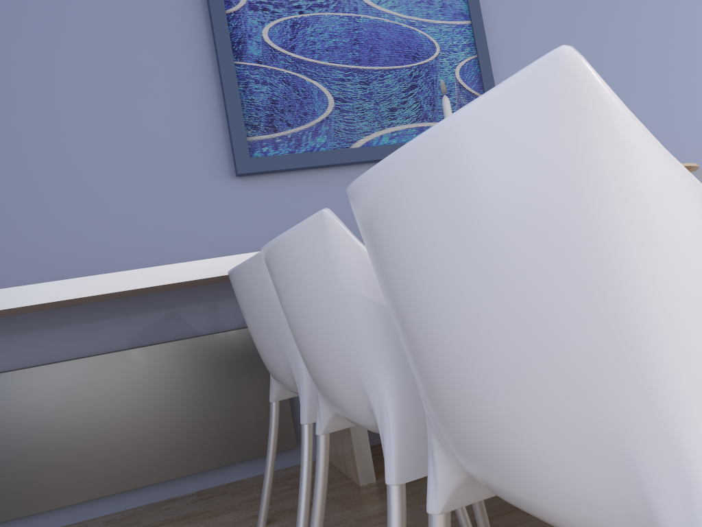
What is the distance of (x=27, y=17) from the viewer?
231 centimetres

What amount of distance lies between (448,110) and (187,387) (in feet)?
5.01

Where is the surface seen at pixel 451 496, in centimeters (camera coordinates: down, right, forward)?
(29, 13, 76)

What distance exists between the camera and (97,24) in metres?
2.39

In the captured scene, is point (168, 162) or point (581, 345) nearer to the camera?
point (581, 345)

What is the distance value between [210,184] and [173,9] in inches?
28.9

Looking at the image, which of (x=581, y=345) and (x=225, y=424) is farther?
(x=225, y=424)

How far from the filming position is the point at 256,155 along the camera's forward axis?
8.08 ft

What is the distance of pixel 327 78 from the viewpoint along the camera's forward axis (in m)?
2.59

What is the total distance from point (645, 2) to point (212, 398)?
2992 mm

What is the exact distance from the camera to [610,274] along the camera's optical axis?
40cm

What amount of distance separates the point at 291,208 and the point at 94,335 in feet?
2.99

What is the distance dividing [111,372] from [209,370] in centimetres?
35

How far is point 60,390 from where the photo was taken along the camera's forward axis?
216cm

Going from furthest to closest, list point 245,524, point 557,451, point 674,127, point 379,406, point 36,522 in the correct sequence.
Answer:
1. point 674,127
2. point 36,522
3. point 245,524
4. point 379,406
5. point 557,451

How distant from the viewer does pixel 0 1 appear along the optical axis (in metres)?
2.29

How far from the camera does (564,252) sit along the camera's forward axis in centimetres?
41

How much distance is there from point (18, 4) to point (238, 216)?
3.75ft

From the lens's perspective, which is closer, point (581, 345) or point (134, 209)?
point (581, 345)

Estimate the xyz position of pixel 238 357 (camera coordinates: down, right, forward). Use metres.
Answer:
(0.36, -0.44, 2.35)

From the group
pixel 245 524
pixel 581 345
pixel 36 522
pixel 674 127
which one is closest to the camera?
pixel 581 345

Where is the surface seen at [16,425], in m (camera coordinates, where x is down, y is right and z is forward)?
(0.56, -1.16, 2.11)

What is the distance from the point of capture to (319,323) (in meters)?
1.01
